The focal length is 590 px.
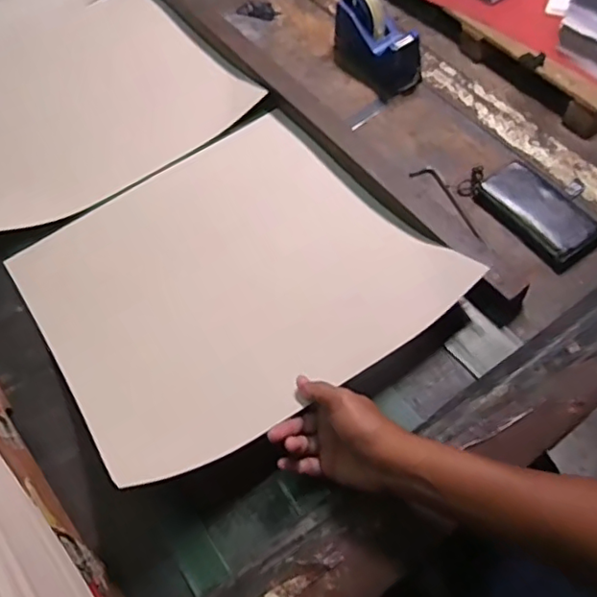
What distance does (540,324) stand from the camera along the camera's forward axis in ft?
2.266

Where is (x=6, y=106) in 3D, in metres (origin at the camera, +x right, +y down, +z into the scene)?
(-0.486, -0.320, 0.996)

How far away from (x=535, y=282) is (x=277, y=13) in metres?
0.684

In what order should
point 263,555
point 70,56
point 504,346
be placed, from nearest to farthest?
point 263,555 < point 504,346 < point 70,56

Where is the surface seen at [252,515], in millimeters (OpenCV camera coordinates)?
(-46, 221, 608)

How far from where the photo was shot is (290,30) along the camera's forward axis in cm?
103.5

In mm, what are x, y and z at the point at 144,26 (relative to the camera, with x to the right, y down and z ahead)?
(-278, -493, 1071)

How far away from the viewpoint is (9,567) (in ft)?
1.184

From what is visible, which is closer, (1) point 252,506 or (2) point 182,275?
(1) point 252,506

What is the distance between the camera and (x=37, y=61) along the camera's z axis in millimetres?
1052

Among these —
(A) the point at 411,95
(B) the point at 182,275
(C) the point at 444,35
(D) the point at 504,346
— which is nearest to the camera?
(D) the point at 504,346

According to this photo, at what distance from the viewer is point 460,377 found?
2.178 feet

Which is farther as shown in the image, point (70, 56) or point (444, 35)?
point (444, 35)

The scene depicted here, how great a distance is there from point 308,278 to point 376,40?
1.329 ft

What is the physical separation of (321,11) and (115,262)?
1.957 feet

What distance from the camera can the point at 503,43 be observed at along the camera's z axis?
2020 mm

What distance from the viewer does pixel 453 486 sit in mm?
496

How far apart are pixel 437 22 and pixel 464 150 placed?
1739 millimetres

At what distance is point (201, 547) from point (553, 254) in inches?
20.86

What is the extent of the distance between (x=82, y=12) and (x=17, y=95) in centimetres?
22.3

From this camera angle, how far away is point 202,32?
1.004m

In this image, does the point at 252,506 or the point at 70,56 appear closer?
the point at 252,506

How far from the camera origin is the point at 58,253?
2.640ft
